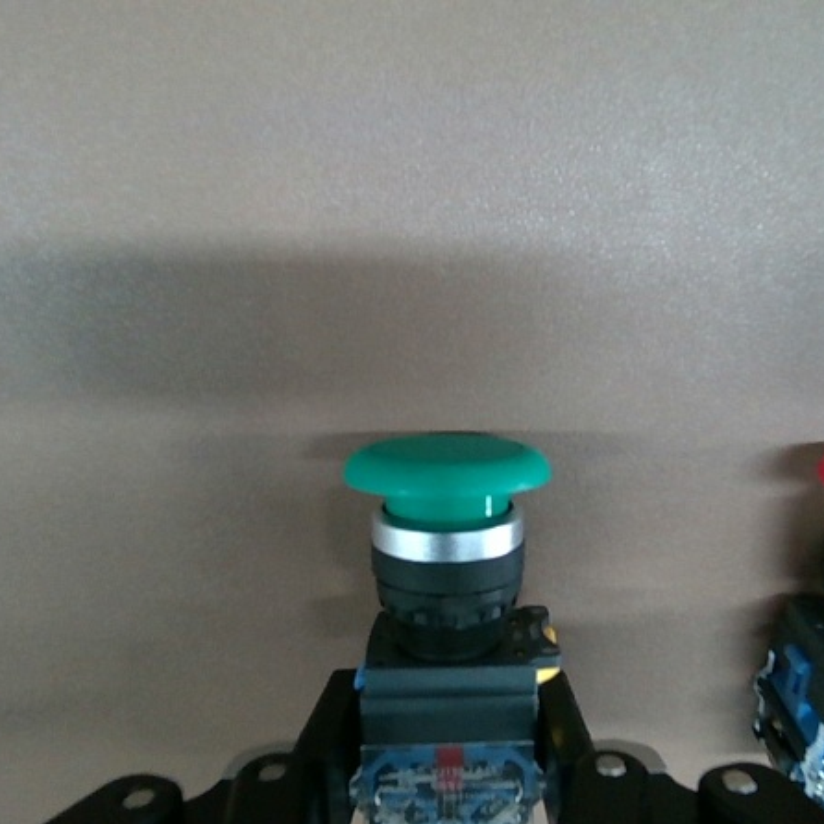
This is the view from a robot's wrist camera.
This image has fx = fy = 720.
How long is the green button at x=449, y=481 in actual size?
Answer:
3.7 centimetres
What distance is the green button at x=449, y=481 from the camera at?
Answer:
12.5 centimetres
